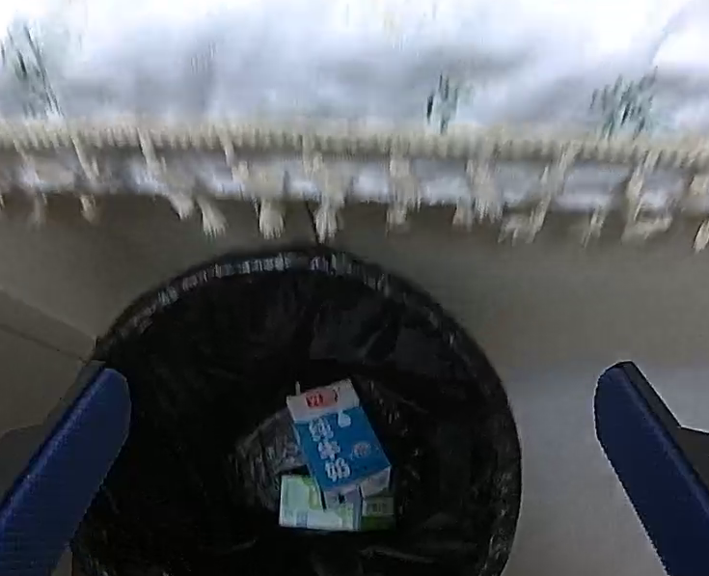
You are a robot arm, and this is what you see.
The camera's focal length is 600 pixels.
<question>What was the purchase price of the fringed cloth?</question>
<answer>The purchase price of the cloth cannot be determined from the photo.</answer>
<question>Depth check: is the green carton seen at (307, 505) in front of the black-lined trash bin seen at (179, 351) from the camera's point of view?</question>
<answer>no</answer>
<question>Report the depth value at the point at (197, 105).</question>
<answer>~18.3 centimetres</answer>
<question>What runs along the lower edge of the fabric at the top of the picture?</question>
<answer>It is a cream-coloured fringe of short tassels.</answer>
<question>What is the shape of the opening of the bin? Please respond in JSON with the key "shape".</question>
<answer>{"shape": "round"}</answer>
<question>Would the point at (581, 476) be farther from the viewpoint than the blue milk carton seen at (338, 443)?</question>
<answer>yes</answer>
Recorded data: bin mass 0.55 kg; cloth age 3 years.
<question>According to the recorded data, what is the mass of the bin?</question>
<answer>0.55 kg</answer>
